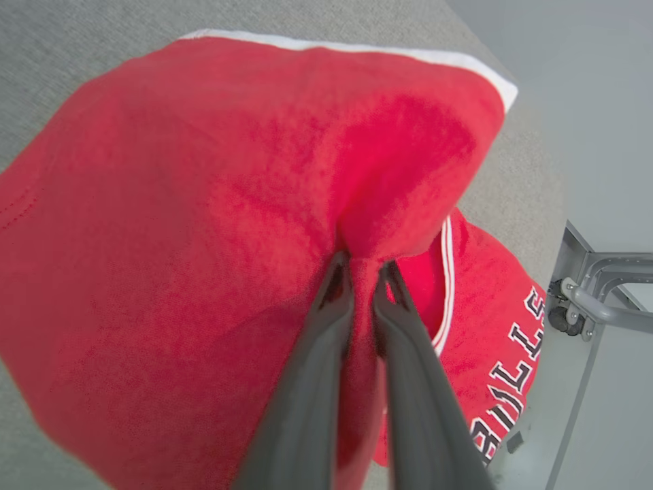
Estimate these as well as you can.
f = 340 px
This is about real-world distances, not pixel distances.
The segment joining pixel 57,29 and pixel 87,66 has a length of 0.02 meters.
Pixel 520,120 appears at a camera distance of 0.32 meters.
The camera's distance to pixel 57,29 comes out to 0.15 meters.
